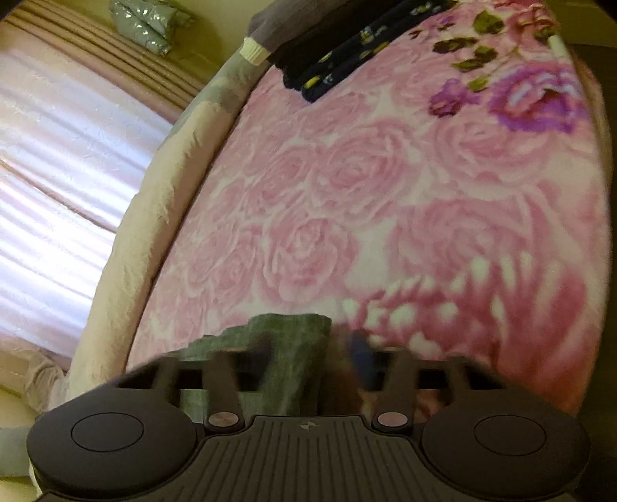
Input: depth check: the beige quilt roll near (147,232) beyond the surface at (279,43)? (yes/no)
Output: Yes.
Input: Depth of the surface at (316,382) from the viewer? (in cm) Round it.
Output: Somewhere near 15cm.
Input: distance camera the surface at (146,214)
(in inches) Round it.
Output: Around 26in.
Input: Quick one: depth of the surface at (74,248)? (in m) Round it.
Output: The surface at (74,248) sits about 1.41m away.
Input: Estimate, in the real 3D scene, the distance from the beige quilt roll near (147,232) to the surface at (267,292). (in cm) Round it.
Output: Looks like 51cm.
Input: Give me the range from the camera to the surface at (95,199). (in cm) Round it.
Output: About 147cm.
